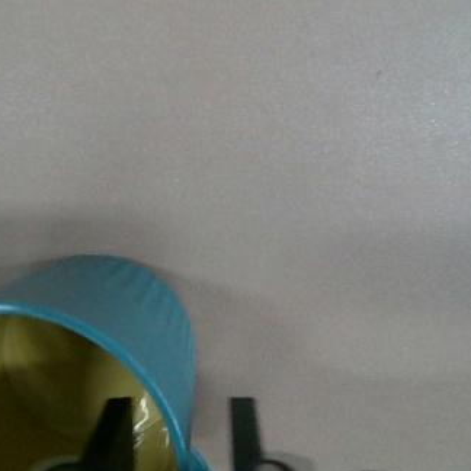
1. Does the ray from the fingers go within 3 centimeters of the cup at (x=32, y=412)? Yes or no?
no
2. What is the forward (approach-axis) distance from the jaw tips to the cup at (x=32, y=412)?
1.7 inches ahead.
